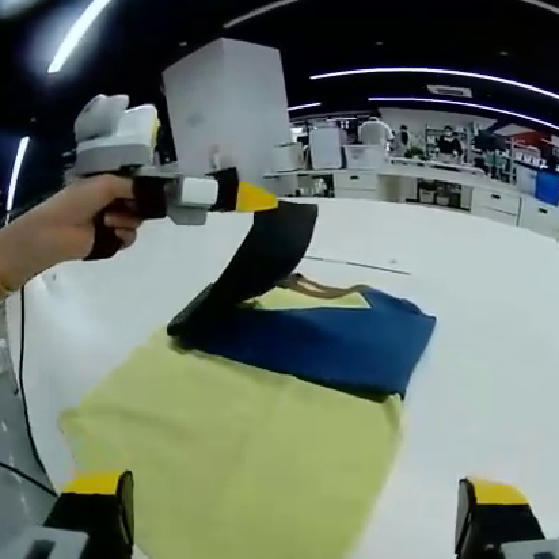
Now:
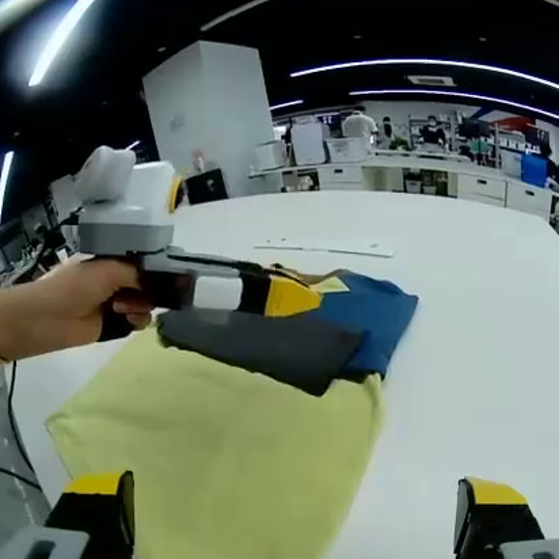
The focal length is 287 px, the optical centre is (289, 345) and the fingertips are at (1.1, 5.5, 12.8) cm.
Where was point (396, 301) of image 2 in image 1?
[415, 321]
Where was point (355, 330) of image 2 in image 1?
[375, 348]
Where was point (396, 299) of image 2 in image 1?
[415, 319]
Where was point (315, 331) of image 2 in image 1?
[336, 346]
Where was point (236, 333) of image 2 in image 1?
[255, 341]
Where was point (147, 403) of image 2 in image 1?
[163, 405]
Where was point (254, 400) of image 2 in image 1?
[274, 409]
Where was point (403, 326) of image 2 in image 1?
[422, 347]
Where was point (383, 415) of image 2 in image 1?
[402, 434]
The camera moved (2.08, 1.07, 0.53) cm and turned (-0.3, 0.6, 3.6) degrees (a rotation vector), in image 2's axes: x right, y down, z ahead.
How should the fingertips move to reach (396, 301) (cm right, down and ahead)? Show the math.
Match in image 1: (415, 321)
Lens distortion: too large to triangulate
Depth by eye ≈ 33.1 cm
Right of the camera ≈ 13.1 cm
Down from the camera ≈ -5.3 cm
Offset = (right, down, depth) − fingertips = (13.1, -5.3, 33.1) − (1.1, 5.5, 12.8) = (12.0, -10.8, 20.3) cm
Would the fingertips close on that exact spot? no
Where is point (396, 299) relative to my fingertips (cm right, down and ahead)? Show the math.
Match in image 1: (415, 319)
Lens distortion: too large to triangulate
Depth by eye ≈ 33.5 cm
Right of the camera ≈ 13.3 cm
Down from the camera ≈ -5.7 cm
Offset = (right, down, depth) − fingertips = (13.3, -5.7, 33.5) − (1.1, 5.5, 12.8) = (12.2, -11.2, 20.7) cm
Would the fingertips close on that exact spot? no
